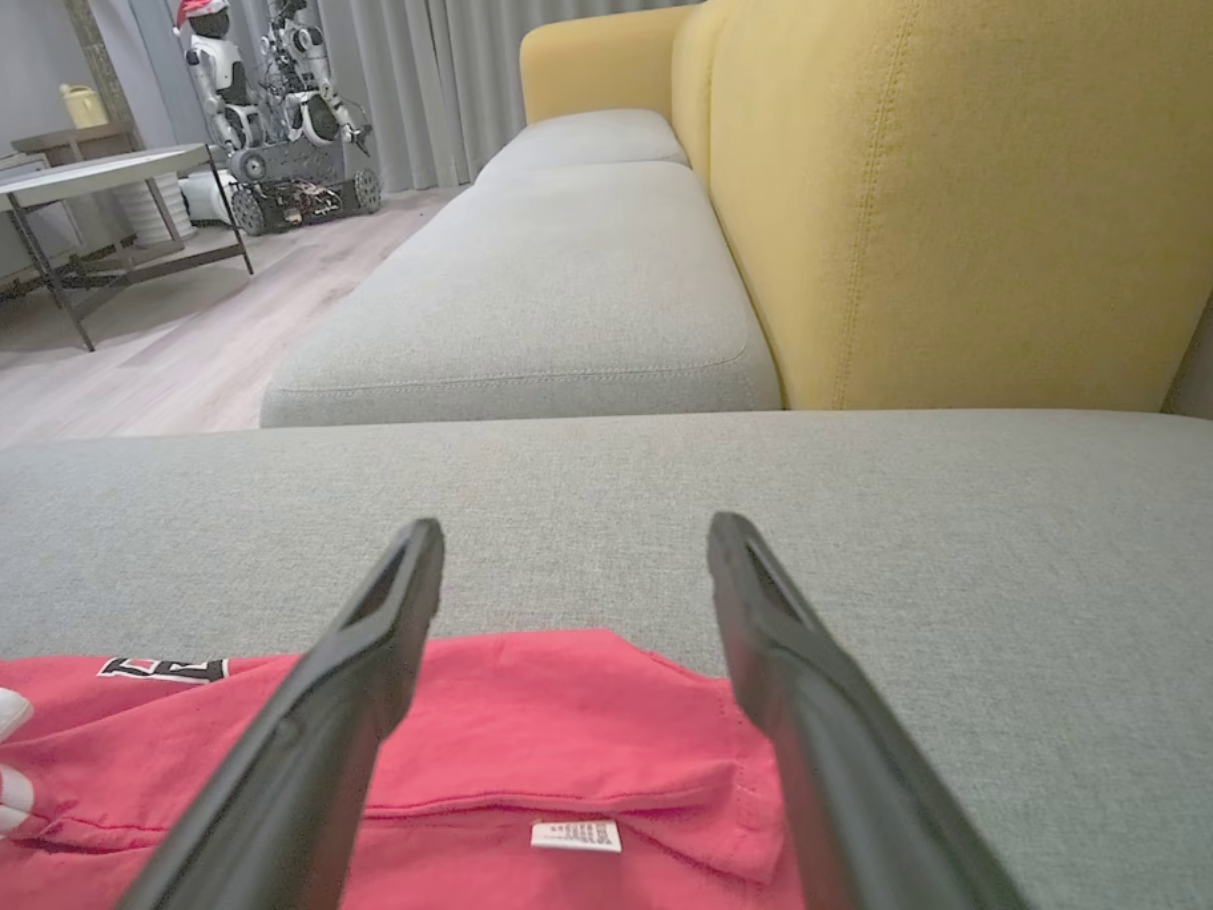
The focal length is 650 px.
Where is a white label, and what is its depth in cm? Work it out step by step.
Pixel: (592, 834)
Opposite edges: (532, 836), (617, 836)
Apparent size = 617 - 532 = 85 px
True size ≈ 2.7 cm
Distance = focal length * true size / apparent size = 650 * 2.7 / 85 = 20.6 cm
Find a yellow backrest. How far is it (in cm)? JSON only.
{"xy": [994, 109], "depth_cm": 44.2}
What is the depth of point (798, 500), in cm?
36.1
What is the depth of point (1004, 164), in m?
0.457
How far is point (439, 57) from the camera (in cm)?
336.1
